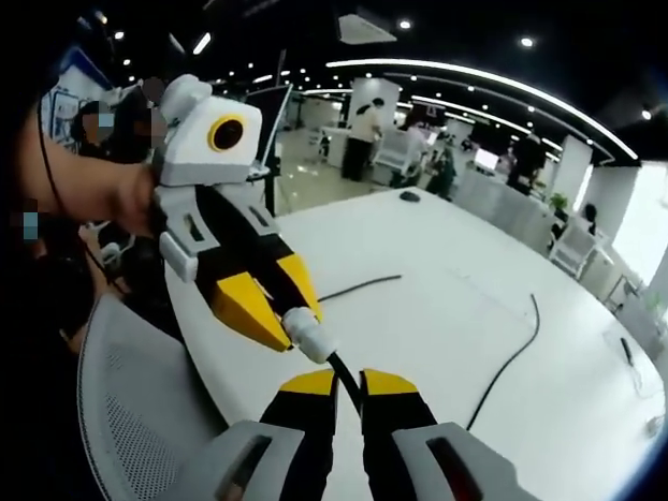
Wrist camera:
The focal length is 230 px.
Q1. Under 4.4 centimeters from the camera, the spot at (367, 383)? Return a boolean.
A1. False

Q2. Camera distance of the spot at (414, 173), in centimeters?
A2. About 280.8 centimeters

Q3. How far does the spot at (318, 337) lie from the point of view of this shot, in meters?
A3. About 0.111 meters

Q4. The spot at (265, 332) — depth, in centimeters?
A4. About 11.1 centimeters

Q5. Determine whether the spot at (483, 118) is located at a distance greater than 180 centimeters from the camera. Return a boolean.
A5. True

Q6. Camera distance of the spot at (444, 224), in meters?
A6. About 0.793 meters

